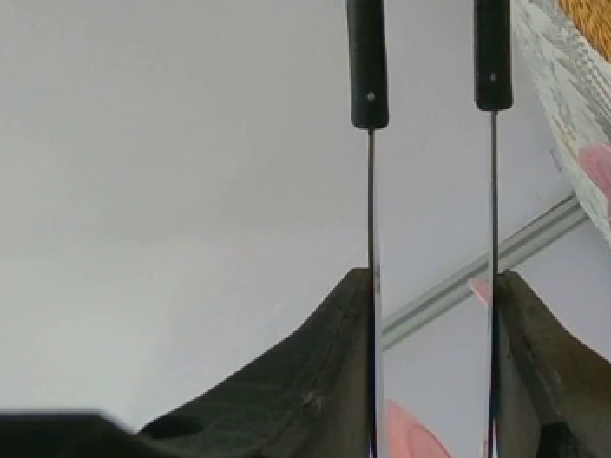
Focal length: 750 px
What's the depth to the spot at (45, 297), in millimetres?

675 mm

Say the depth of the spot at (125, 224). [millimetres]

632 mm

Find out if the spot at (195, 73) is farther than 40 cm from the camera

yes

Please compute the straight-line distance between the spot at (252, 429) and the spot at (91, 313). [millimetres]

672 mm

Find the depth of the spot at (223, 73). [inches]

21.1 in

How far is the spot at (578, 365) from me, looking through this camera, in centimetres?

8.9 cm

